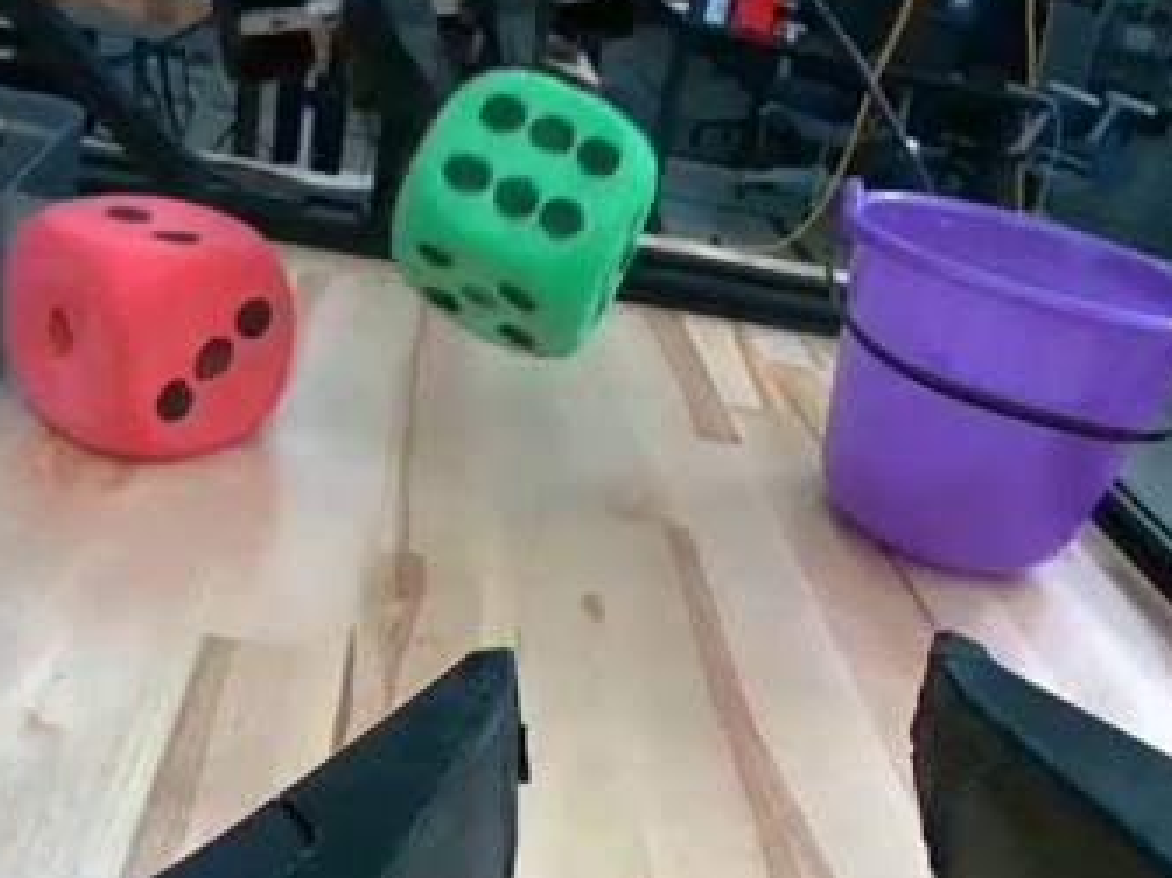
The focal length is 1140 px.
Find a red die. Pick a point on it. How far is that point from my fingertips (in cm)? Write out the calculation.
Where the fingertips would meet: pixel (732, 708), depth ~ 10.9 cm
Red die: pixel (148, 292), depth ~ 40.1 cm
Forward = object depth - fingertip depth = 40.1 - 10.9 = 29.2 cm
Right of the fingertips ~ -17.8 cm
Down from the fingertips ~ -9.7 cm
Total distance = sqrt(forward**2 + right**2 + down**2) = sqrt(29.2**2 + (-17.8)**2 + (-9.7)**2) = 35.5 cm
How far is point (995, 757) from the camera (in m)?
0.09
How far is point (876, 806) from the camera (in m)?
0.35
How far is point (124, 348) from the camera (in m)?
0.40
